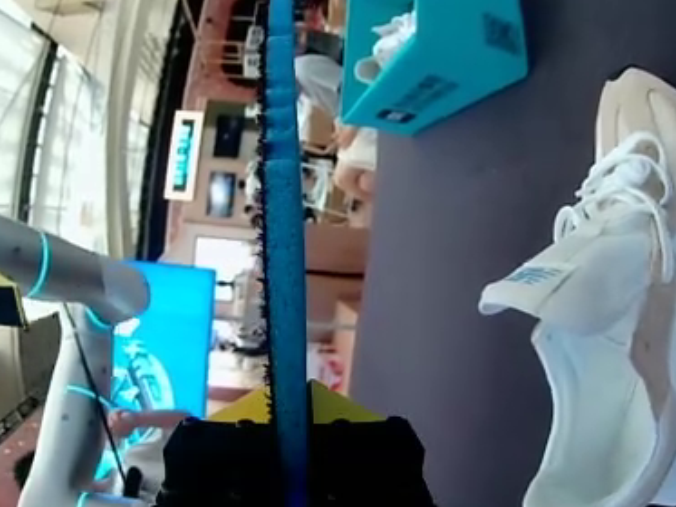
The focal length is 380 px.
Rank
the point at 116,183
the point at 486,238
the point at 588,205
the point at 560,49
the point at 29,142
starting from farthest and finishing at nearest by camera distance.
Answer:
the point at 116,183
the point at 29,142
the point at 486,238
the point at 560,49
the point at 588,205

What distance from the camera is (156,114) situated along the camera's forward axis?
21.470 feet

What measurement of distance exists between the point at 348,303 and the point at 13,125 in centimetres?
581.3

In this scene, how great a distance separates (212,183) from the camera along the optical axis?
22.489 ft

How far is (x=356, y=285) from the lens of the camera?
307.5 centimetres

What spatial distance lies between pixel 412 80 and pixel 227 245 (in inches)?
267.18

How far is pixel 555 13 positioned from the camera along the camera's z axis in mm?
290

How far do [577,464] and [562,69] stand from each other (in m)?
0.336

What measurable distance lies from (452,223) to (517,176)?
0.520 feet

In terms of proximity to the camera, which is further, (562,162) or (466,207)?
(466,207)

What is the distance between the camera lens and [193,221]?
6.802 metres

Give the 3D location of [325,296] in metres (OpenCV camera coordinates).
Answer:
(-0.093, 0.321, 2.876)

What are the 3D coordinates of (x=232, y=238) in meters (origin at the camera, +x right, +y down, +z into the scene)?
(-1.944, -0.284, 6.900)

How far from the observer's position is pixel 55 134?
4868 mm

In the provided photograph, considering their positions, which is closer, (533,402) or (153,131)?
(533,402)

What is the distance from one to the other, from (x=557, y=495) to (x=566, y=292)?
0.130 meters

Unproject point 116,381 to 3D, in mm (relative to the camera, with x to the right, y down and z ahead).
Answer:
(-887, 535, 1309)

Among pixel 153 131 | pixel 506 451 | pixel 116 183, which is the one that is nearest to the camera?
pixel 506 451

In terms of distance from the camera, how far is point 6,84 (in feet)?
12.227

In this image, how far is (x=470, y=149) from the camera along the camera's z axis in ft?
1.600

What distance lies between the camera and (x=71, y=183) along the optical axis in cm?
516.1

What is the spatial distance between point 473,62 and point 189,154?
723.3 cm

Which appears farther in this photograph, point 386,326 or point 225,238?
point 225,238
